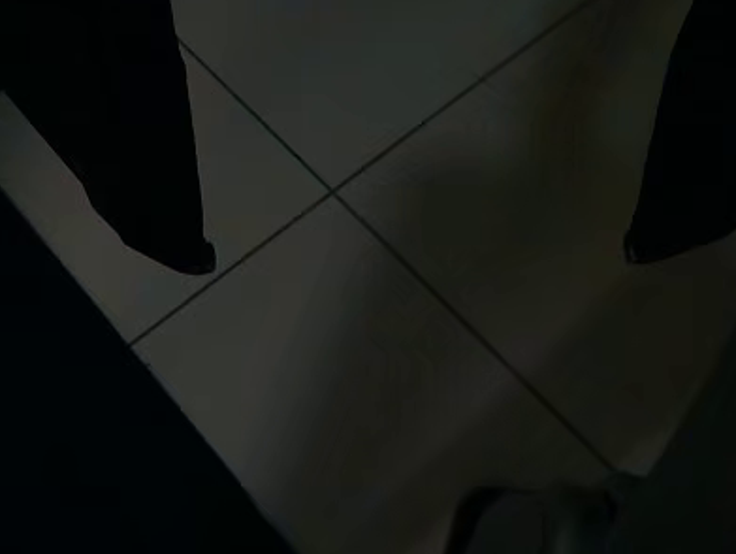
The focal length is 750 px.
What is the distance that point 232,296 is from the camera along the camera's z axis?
664 millimetres

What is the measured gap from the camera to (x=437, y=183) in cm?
70.6

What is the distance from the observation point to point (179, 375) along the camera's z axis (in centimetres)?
63.3

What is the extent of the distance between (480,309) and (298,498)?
0.725ft

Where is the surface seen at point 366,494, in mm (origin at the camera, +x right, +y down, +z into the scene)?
(-2, 172, 579)

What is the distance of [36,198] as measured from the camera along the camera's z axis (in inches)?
28.51

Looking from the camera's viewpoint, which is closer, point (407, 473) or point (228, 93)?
point (407, 473)

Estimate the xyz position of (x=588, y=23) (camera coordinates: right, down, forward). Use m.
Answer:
(0.223, -0.255, 0.785)

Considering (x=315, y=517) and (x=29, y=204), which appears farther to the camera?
(x=29, y=204)

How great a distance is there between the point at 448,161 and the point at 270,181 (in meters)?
0.169

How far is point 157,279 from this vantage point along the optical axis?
67.6 cm

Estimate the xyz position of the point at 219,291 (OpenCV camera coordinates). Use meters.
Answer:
(-0.132, 0.013, 0.667)

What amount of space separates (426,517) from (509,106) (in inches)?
15.76

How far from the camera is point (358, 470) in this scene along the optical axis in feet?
1.930

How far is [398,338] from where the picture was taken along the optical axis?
0.639 m

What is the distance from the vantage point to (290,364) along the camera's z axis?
0.633 meters

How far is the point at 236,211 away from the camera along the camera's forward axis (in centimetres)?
70.4

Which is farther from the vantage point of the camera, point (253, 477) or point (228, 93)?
point (228, 93)

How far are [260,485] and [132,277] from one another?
0.228 meters

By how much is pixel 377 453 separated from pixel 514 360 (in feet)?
0.454

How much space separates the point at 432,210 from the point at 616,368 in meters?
0.215
